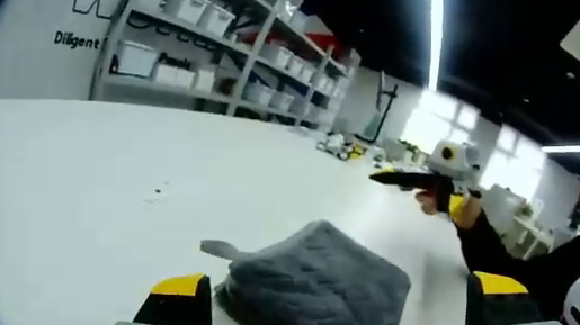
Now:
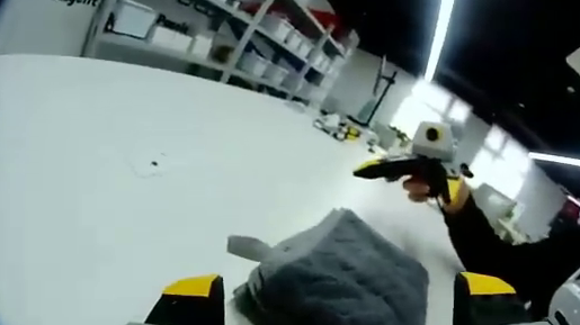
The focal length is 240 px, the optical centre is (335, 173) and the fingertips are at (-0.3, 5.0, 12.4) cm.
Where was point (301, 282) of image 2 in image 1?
[258, 277]
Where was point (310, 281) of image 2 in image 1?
[265, 277]
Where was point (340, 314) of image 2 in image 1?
[288, 305]
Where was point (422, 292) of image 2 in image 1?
[393, 295]
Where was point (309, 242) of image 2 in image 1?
[278, 248]
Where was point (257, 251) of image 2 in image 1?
[224, 252]
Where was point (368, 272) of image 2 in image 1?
[333, 274]
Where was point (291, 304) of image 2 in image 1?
[251, 298]
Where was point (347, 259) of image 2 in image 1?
[311, 262]
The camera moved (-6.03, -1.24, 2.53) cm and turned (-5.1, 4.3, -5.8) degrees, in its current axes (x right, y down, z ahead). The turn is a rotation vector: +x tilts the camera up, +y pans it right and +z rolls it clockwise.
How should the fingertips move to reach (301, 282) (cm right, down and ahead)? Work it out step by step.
In image 1: (258, 277)
Lens distortion: too large to triangulate
Estimated depth ≈ 15.0 cm
Right of the camera ≈ -2.3 cm
Down from the camera ≈ 7.4 cm
Offset = (right, down, depth) − fingertips = (-2.3, 7.4, 15.0) − (-0.3, 5.0, 12.4) = (-2.0, 2.4, 2.6) cm
Would the fingertips close on that exact spot? no
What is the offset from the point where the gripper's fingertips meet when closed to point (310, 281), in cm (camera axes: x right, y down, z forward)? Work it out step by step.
In image 1: (265, 277)
Lens distortion: too large to triangulate
Estimated depth ≈ 15.3 cm
Right of the camera ≈ -1.7 cm
Down from the camera ≈ 7.5 cm
Offset = (right, down, depth) − fingertips = (-1.7, 7.5, 15.3) − (-0.3, 5.0, 12.4) = (-1.4, 2.5, 2.9) cm
Would the fingertips close on that exact spot? no
